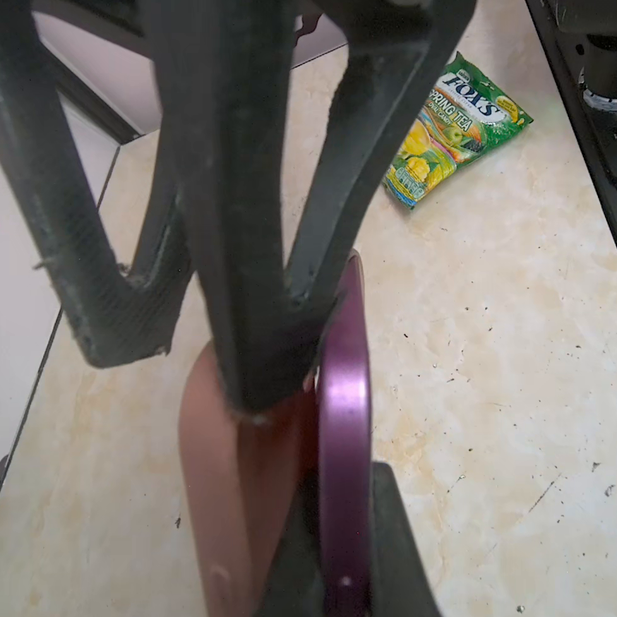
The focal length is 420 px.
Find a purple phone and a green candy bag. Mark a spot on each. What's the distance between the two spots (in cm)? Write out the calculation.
Purple phone: pixel (343, 379), depth ~ 6.3 cm
Green candy bag: pixel (469, 119), depth ~ 42.5 cm
Offset across the image ~ 19.3 cm
Depth offset = 42.5 - 6.3 = 36.2 cm
Straight-line distance = sqrt(offset across the image**2 + depth offset**2) = sqrt(19.3**2 + 36.2**2) = 41.0 cm
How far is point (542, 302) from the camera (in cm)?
34.2
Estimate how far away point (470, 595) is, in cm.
27.8
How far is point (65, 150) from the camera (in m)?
0.07
